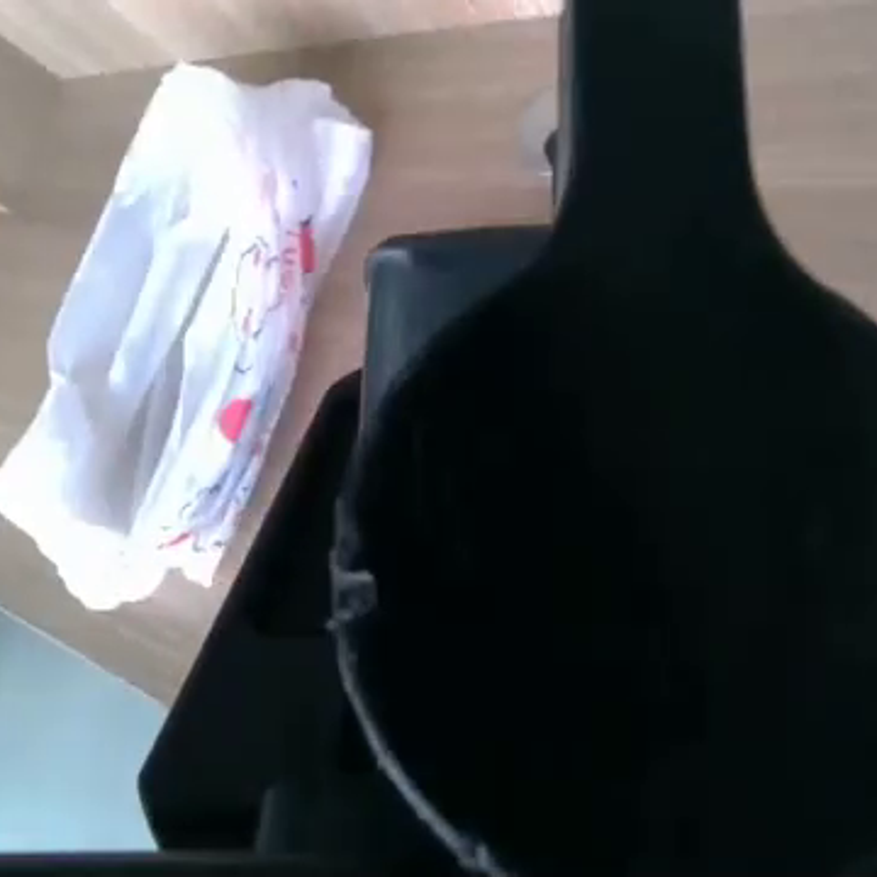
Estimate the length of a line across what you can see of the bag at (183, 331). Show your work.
True size ≈ 36.2 cm
Endpoints: (75, 596), (286, 82)
Size in the image = sqrt((286 - 75)^2 + (596 - 82)^2) = 556 px
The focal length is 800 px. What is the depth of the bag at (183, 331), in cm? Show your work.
Distance = focal length * true size / size in the image = 800 * 36.2 / 556 = 52.1 cm
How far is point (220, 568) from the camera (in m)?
0.50
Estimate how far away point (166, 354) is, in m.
0.57
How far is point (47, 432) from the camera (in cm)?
56.0
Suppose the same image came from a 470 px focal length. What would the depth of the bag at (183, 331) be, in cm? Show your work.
Distance = focal length * true size / size in the image = 470 * 36.2 / 556 = 30.6 cm
